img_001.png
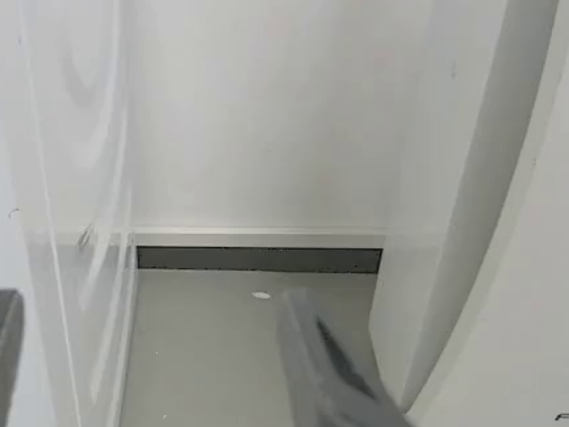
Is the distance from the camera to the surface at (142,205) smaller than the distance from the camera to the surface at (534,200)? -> no
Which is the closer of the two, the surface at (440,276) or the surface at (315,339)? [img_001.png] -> the surface at (315,339)
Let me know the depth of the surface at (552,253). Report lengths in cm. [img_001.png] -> 51.8 cm
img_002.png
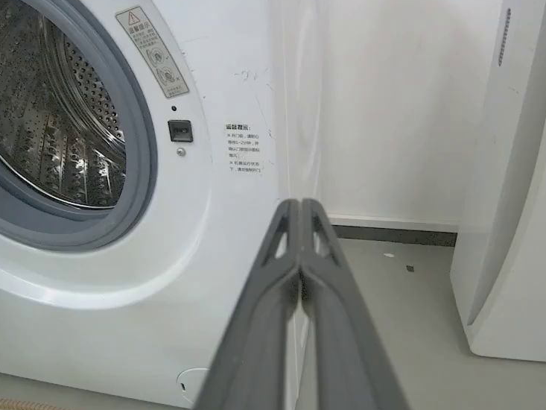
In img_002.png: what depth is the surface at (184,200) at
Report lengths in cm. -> 40.7 cm
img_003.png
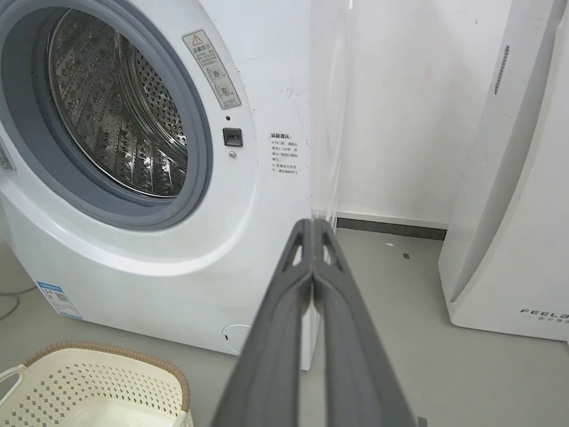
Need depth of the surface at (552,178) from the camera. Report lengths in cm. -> 39.5 cm
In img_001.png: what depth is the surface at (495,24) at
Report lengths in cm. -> 48.5 cm
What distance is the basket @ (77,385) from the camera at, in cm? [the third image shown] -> 54.6 cm
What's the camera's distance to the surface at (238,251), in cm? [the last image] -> 43.0 cm
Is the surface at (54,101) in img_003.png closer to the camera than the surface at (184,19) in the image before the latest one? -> no
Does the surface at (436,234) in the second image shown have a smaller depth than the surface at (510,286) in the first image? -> no
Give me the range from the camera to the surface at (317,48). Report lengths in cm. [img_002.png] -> 63.2 cm
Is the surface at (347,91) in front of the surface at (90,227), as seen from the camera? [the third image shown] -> no
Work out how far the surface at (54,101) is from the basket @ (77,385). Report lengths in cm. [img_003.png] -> 50.5 cm
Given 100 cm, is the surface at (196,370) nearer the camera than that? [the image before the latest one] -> yes
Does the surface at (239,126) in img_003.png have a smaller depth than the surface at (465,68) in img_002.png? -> yes
